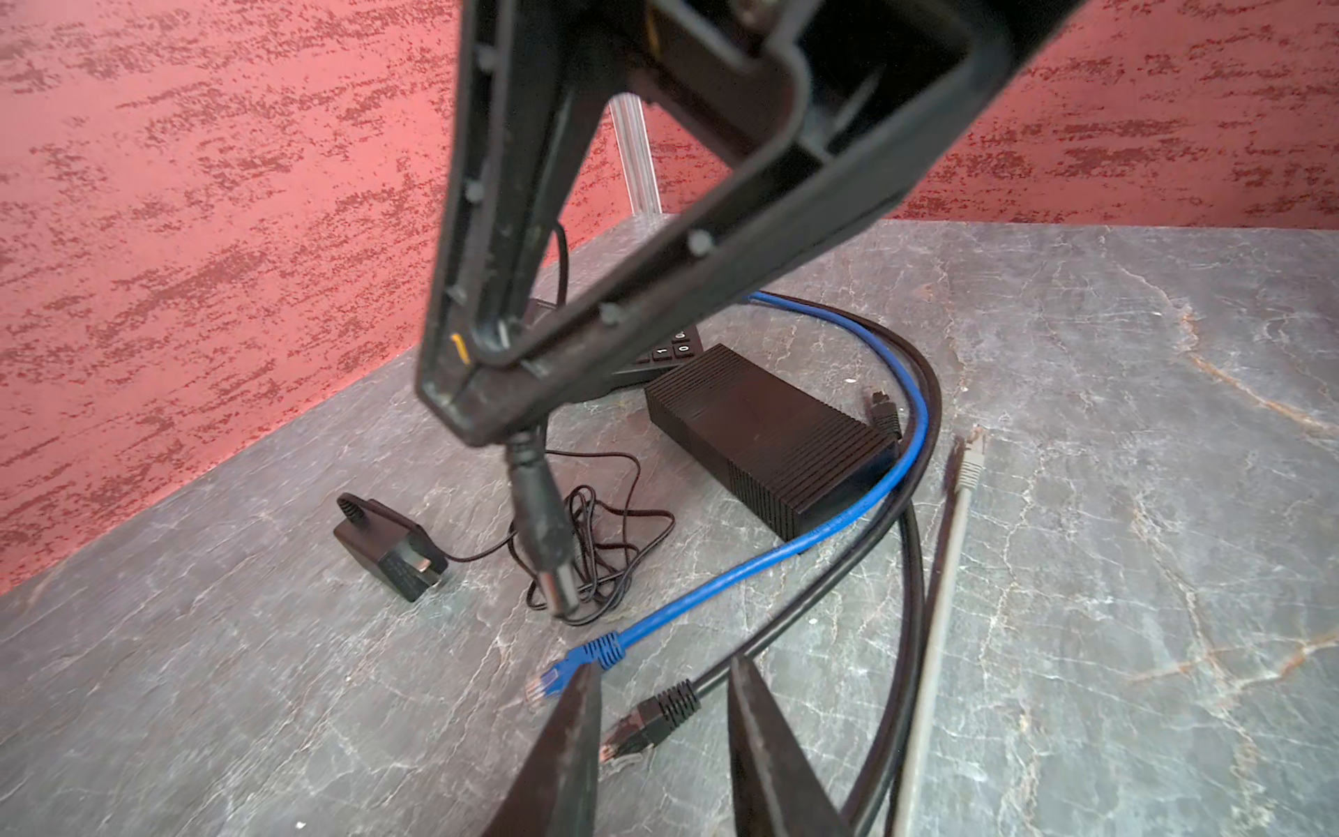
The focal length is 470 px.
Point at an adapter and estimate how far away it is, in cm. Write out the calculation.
Position in the image: (388, 546)
Opposite edges: (339, 507), (438, 582)
Apparent size = √((438 - 339)² + (582 - 507)²) = 124 px
Actual size ≈ 6.7 cm
Distance from the camera = focal length · actual size / apparent size = 470 · 6.7 / 124 = 25.4 cm
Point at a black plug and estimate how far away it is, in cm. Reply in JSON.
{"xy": [637, 731], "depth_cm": 17.5}
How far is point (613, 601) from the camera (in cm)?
22.7
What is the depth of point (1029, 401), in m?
0.270
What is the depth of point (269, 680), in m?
0.236
